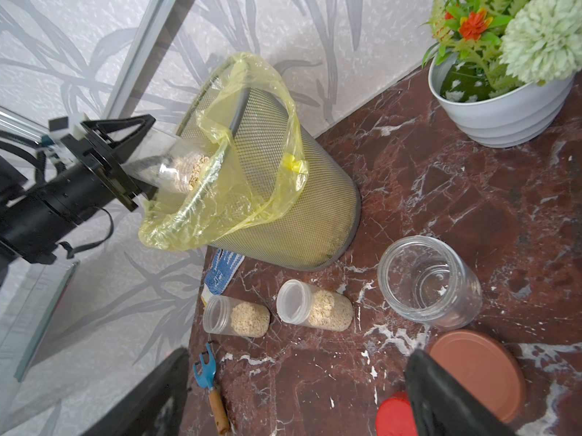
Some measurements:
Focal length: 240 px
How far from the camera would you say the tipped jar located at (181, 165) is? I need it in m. approx. 0.320 m
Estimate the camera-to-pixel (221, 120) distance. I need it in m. approx. 0.252 m
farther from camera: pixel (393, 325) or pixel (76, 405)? pixel (76, 405)
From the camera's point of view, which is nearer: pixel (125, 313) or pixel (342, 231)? pixel (342, 231)
